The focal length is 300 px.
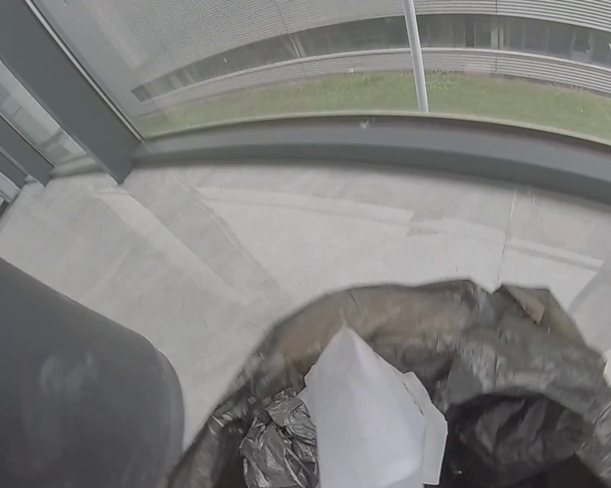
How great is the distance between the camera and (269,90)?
647mm

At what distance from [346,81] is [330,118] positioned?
0.09 metres

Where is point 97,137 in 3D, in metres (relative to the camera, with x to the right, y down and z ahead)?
(-0.697, -0.375, 0.929)

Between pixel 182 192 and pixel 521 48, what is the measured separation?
2.530 ft

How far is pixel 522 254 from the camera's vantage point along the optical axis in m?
0.35

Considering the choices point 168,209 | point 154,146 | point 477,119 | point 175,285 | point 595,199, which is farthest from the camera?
point 154,146

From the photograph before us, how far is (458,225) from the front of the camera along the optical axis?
1.356ft

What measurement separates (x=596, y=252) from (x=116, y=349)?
657 millimetres

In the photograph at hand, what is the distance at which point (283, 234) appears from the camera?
0.54 meters

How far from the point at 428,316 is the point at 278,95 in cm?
64.5

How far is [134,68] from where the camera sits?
0.76 meters

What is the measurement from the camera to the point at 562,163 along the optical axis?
0.35 metres

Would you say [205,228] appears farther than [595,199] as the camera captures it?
Yes

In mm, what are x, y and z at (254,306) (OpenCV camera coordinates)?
(-82, 96, 469)

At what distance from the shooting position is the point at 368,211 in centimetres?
49.4

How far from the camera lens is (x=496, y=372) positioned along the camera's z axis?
0.260 feet

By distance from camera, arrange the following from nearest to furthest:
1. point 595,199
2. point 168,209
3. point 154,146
point 595,199 < point 168,209 < point 154,146

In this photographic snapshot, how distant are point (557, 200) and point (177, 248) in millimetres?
714

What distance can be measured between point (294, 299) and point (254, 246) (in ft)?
0.49

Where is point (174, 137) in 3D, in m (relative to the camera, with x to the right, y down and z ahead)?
(-0.410, -0.335, 0.924)

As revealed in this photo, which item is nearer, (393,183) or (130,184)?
(393,183)

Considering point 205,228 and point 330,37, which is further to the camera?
point 205,228

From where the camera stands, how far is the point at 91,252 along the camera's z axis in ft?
2.76
